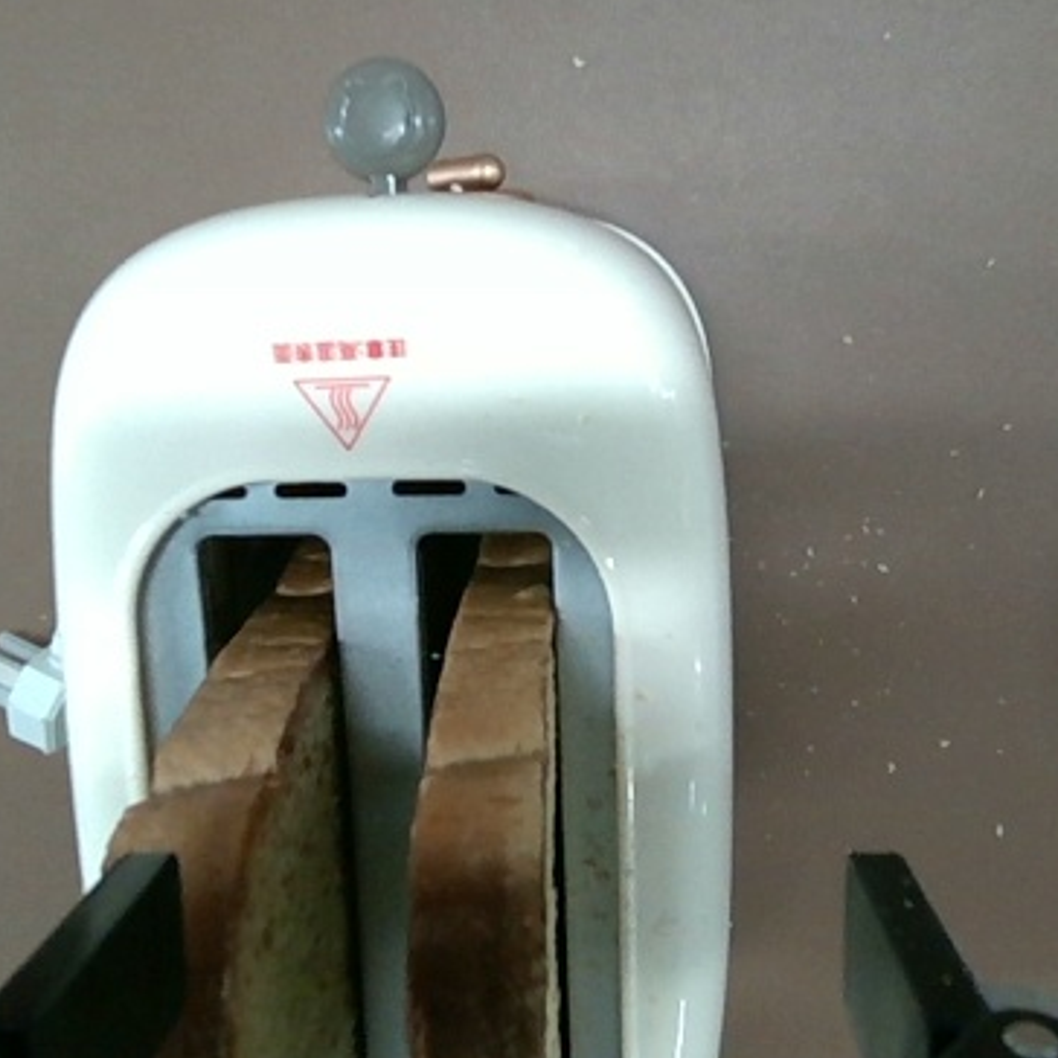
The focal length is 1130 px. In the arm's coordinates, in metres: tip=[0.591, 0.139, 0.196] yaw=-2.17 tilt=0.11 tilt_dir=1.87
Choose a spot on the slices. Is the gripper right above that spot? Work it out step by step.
Slices: at (483, 876)
Where the gripper would land: (517, 876)
Error right in the picture ≈ -0.002 m
Error up in the picture ≈ 0.008 m
Picture right, in the arm's axes = (cos(yaw), sin(yaw)) = (cos(-2.17), sin(-2.17)) = (-0.564, -0.826)
Picture up, in the arm's axes = (-sin(yaw), cos(yaw)) = (0.826, -0.564)
Move = error right * picture right + error up * picture up = -0.002 * (-0.564, -0.826) + 0.008 * (0.826, -0.564) = (0.008, -0.003) m
New position = tip + move = (0.591, 0.139) + (0.008, -0.003) = (0.599, 0.136) m
Length of the move = sqrt(0.008^2 + (-0.003)^2) = 0.009 m
Lined up (within 0.02 m)? 0.009 < 0.02, so yes
